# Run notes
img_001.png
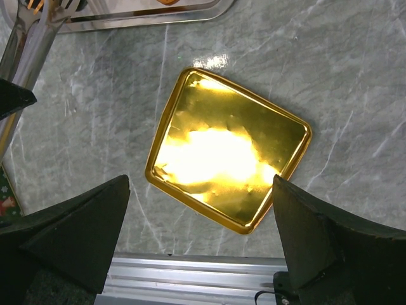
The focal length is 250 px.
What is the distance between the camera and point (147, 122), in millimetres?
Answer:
353
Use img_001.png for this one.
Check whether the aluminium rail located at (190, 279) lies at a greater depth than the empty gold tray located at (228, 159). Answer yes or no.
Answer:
yes
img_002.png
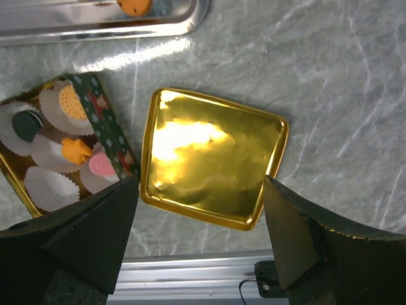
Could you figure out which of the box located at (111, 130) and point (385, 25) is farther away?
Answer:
box located at (111, 130)
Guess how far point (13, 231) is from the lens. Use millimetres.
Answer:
68
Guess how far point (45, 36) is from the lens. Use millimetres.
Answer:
311
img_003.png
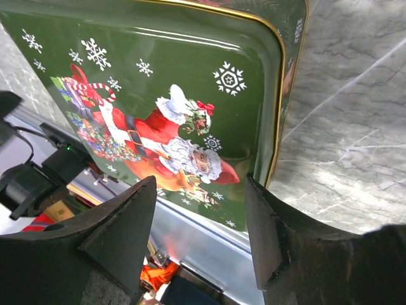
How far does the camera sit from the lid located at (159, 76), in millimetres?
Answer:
120
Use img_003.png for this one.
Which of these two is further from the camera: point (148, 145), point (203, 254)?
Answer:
point (203, 254)
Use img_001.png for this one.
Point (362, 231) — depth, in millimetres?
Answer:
69
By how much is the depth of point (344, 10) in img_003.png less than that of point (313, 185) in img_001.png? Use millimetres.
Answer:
193
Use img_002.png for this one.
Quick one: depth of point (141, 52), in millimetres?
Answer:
306
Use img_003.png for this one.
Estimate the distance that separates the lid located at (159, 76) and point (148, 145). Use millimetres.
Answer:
66
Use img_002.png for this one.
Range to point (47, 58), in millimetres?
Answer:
329
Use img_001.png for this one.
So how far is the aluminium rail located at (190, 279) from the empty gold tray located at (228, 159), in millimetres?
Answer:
223
